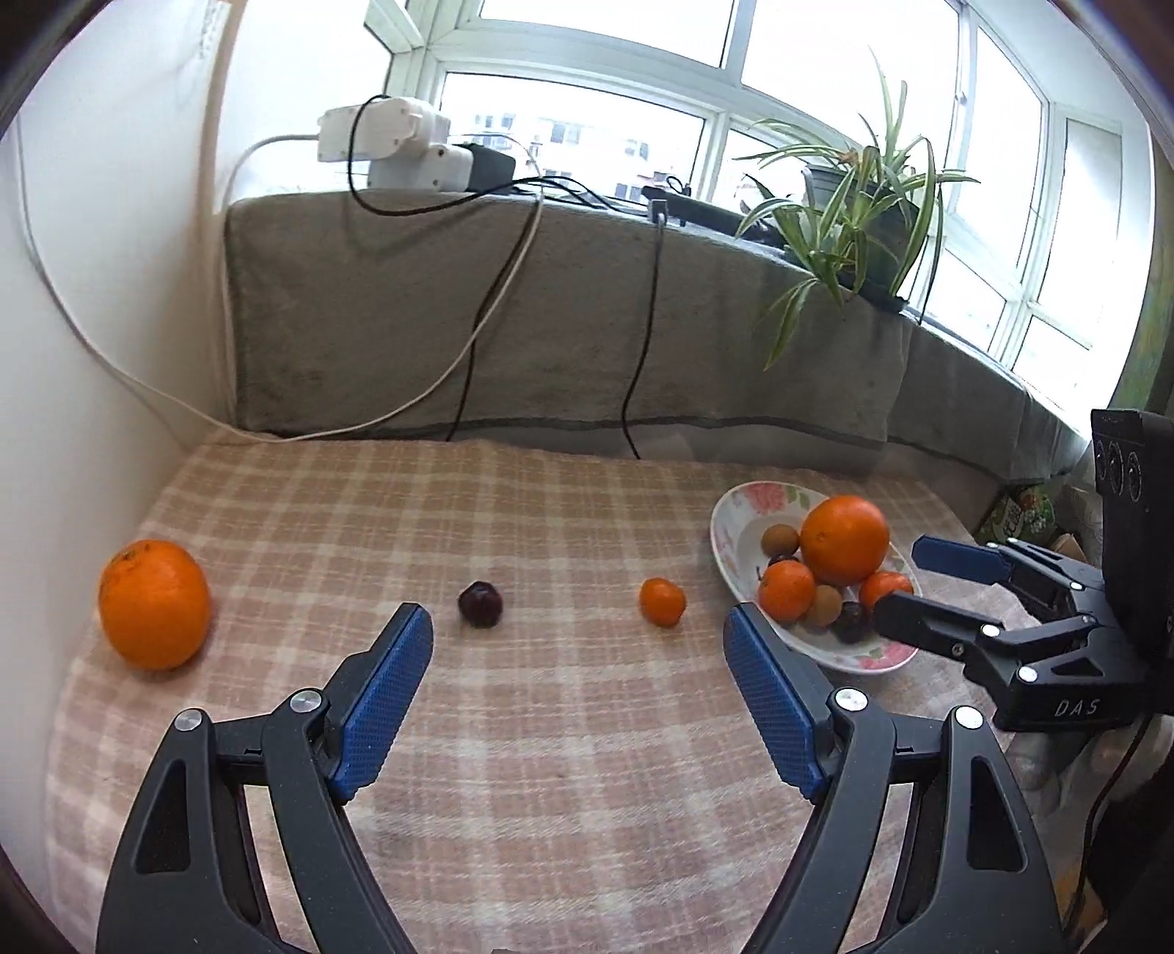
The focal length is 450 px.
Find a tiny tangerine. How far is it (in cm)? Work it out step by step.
Location: (662, 601)
Edges: (649, 621), (672, 582)
Span in the image = √((672 − 649)² + (621 − 582)²) = 45 px
Real span ≈ 2.6 cm
Distance = focal length × real span / span in the image = 450 × 2.6 / 45 = 26.0 cm
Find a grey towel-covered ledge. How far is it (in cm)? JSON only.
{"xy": [352, 306], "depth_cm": 29.4}
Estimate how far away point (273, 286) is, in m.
0.268
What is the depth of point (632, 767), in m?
0.177
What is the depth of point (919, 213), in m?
0.259
